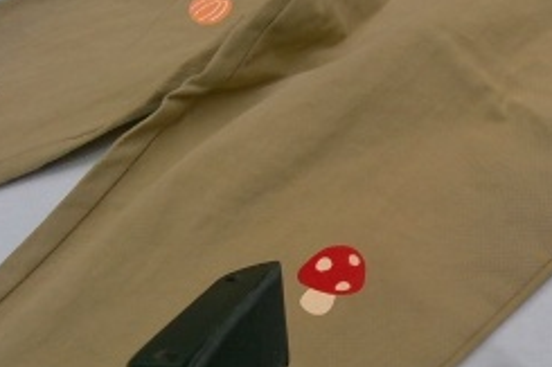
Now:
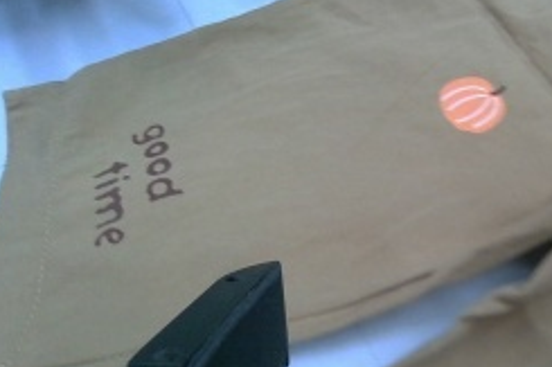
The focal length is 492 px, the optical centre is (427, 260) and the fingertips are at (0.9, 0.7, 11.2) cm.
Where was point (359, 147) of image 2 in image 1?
[130, 46]
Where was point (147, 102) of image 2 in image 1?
out of view
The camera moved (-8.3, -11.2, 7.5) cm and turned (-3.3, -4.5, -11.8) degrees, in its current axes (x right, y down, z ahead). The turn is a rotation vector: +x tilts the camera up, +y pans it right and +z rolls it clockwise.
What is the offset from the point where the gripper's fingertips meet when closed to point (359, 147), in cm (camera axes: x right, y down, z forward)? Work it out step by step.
Match in image 1: (130, 46)
Lens distortion: small
With the camera's turn undone = (130, 46) rotated by (3.3, 4.5, 11.8) degrees = (224, -32)
Parallax in y = -32 − 147 = -179 px
Pixels from centre = -32 − 260 = -292 px
Depth = (focal length × move down − pixels from centre × move ahead) ÷ parallax = (492 × (-11.2) − (-292) × 7.5) ÷ (-179) = (-5510.4 − (-2190)) ÷ (-179) = -3320.4 ÷ (-179) = 18.5 cm
Right of the camera = (x − centre x) × depth ÷ focal length = (359 − 427) × 18.5 ÷ 492 = -2.6 cm
Down from the camera = (y − centre y) × depth ÷ focal length = (147 − 260) × 18.5 ÷ 492 = -4.2 cm
From the fingertips = (right, down, depth) − fingertips = (-2.6, -4.2, 18.5) − (0.9, 0.7, 11.2) = (-3.5, -4.9, 7.3) cm
Between the fingers? no
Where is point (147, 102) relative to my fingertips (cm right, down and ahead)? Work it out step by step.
Match in image 1: out of view, so can't triangulate
Depth by eye ≈ 20.0 cm
Right of the camera = (x − centre x) × depth ÷ focal length = (147 − 427) × 20.0 ÷ 492 = -11.4 cm
Down from the camera = (y − centre y) × depth ÷ focal length = (102 − 260) × 20.0 ÷ 492 = -6.4 cm
From the fingertips = (right, down, depth) − fingertips = (-11.4, -6.4, 20.0) − (0.9, 0.7, 11.2) = (-12.3, -7.1, 8.8) cm
Between the fingers? no
